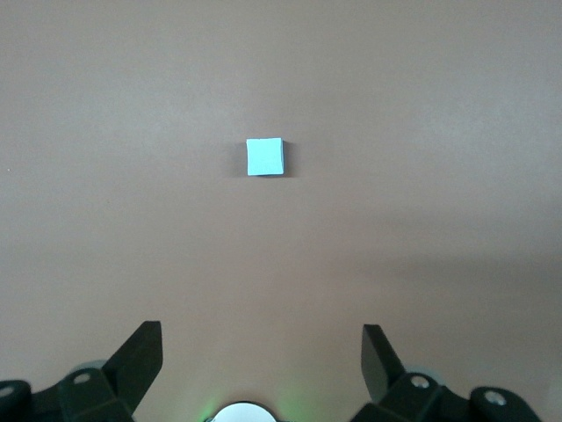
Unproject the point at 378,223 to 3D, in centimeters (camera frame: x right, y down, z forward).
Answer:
(17.9, 1.7, 64.7)

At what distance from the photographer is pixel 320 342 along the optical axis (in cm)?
68.8

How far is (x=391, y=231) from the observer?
2.131ft

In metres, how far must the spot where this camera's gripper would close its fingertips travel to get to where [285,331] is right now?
0.550

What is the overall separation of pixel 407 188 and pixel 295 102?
0.261 meters

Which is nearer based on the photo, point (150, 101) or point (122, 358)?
point (122, 358)

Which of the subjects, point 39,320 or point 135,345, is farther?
point 39,320

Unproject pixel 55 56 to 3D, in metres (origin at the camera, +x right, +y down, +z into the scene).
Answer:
(-0.412, -0.285, 0.609)

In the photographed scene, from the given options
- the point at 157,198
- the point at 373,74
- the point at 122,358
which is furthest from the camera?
the point at 157,198

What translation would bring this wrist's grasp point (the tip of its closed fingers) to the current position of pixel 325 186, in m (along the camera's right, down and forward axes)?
(0.088, -0.115, 0.474)

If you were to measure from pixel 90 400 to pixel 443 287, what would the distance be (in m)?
0.684

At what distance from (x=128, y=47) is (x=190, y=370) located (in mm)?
638

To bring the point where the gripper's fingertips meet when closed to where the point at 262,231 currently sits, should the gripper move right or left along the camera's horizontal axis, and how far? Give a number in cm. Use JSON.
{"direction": "left", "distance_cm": 2.9}

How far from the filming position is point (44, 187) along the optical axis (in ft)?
2.127

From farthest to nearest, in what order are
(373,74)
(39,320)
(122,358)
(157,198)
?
(39,320)
(157,198)
(373,74)
(122,358)

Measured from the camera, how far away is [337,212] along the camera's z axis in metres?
0.646

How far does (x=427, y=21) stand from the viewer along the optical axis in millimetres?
588

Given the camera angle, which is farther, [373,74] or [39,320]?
[39,320]

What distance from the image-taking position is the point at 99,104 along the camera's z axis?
2.038ft

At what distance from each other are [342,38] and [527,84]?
34.0 cm

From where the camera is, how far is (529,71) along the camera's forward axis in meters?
0.599

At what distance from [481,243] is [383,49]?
40.5cm

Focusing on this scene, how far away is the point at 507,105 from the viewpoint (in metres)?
0.609

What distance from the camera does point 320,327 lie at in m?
0.683

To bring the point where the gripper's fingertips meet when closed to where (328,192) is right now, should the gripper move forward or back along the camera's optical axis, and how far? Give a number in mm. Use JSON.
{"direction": "forward", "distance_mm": 476}

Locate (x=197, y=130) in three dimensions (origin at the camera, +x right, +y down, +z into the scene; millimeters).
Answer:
(-160, -155, 626)

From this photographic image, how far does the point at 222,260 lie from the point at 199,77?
1.122ft
